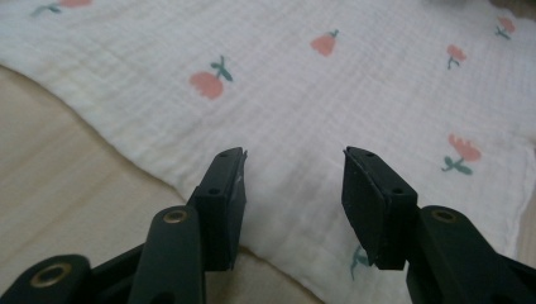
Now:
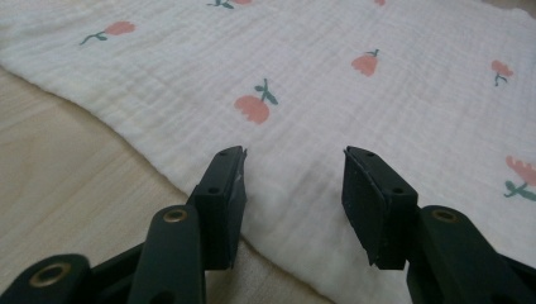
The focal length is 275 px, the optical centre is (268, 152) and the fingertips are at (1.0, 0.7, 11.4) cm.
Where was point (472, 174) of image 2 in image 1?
[415, 150]
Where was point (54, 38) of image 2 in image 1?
[4, 9]
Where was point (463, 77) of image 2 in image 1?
[418, 60]
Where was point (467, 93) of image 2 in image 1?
[420, 74]
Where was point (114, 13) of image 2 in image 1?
out of view
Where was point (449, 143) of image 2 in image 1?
[397, 121]
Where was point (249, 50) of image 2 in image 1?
[209, 27]
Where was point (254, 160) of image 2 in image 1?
[205, 133]
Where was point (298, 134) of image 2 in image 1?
[250, 110]
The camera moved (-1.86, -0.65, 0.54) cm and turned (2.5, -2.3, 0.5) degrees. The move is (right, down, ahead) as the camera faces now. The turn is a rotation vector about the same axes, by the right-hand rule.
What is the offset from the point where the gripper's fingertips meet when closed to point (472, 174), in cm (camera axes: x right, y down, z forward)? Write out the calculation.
In image 1: (415, 150)
Lens distortion: small
Corrected for the turn = (415, 150) rotated by (-2.5, 2.3, -0.5) degrees = (430, 161)
Shift in x = 430 - 472 = -42 px
Pixels from centre = 430 - 268 = 162 px
Depth = (focal length * move right - pixels from centre * move ahead) / shift = (275 * (-1.86) - 162 * 0.54) / (-42) = (-511.5 - 87.48) / (-42) = -598.98 / (-42) = 14.3 cm
Right of the camera = (x - centre x) * depth / focal length = (472 - 268) * 14.3 / 275 = 10.6 cm
Down from the camera = (y - centre y) * depth / focal length = (174 - 152) * 14.3 / 275 = 1.1 cm
Offset = (right, down, depth) - fingertips = (10.6, 1.1, 14.3) - (1.0, 0.7, 11.4) = (9.6, 0.4, 2.9) cm
Between the fingers? no
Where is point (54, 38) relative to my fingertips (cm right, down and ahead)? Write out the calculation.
In image 1: (4, 9)
Lens distortion: small
Corrected for the turn = (4, 9) rotated by (-2.5, 2.3, -0.5) degrees = (28, 31)
Shift in x = 28 - 54 = -26 px
Pixels from centre = 28 - 268 = -240 px
Depth = (focal length * move right - pixels from centre * move ahead) / shift = (275 * (-1.86) - (-240) * 0.54) / (-26) = (-511.5 - (-129.6)) / (-26) = -381.9 / (-26) = 14.7 cm
Right of the camera = (x - centre x) * depth / focal length = (54 - 268) * 14.7 / 275 = -11.4 cm
Down from the camera = (y - centre y) * depth / focal length = (38 - 152) * 14.7 / 275 = -6.1 cm
Offset = (right, down, depth) - fingertips = (-11.4, -6.1, 14.7) - (1.0, 0.7, 11.4) = (-12.4, -6.8, 3.3) cm
Between the fingers? no
